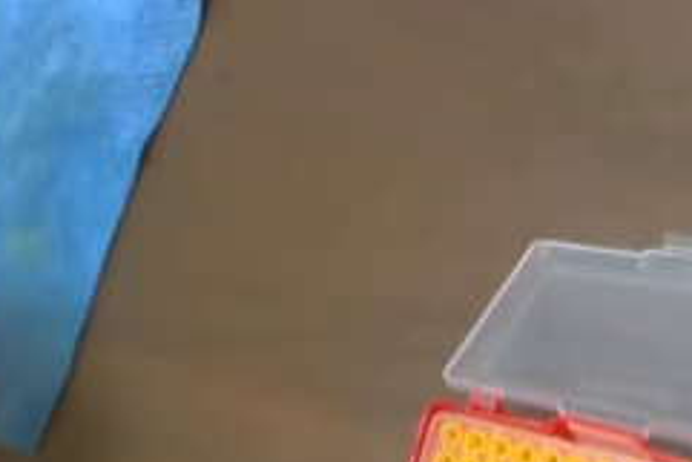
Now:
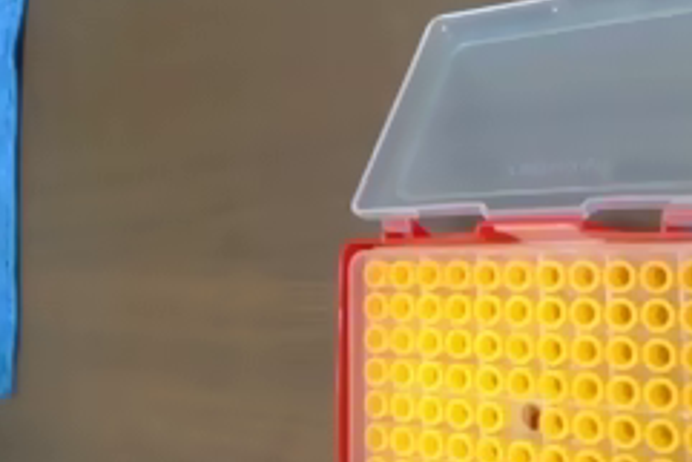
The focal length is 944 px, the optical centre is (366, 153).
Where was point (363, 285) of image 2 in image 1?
[437, 441]
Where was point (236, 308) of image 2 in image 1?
[284, 432]
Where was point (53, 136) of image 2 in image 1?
[154, 232]
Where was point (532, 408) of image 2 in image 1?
out of view
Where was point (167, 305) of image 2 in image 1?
[218, 411]
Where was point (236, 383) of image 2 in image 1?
out of view
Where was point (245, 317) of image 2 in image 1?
[290, 442]
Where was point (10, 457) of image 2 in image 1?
out of view
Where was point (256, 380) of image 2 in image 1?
out of view
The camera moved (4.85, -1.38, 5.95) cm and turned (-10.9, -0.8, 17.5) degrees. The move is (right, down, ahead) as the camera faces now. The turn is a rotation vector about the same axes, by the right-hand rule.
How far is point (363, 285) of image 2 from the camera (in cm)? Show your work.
In image 1: (437, 441)
Lens distortion: small
With the camera's turn undone = (437, 441) rotated by (10.9, 0.8, -17.5) degrees = (501, 221)
Parallax in x = 501 - 363 = 138 px
Pixels from centre = 501 - 366 = 135 px
Depth = (focal length · move right - pixels from centre · move ahead) / parallax = (944 · 4.85 - 135 · 5.95) / 138 = (4578.4 - 803.25) / 138 = 3775.15 / 138 = 27.4 cm
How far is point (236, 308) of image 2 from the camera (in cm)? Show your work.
In image 1: (284, 432)
Lens distortion: small
With the camera's turn undone = (284, 432) rotated by (10.9, 0.8, -17.5) degrees = (358, 257)
Parallax in x = 358 - 236 = 122 px
Pixels from centre = 358 - 366 = -8 px
Depth = (focal length · move right - pixels from centre · move ahead) / parallax = (944 · 4.85 - (-8) · 5.95) / 122 = (4578.4 - (-47.6)) / 122 = 4626 / 122 = 37.9 cm
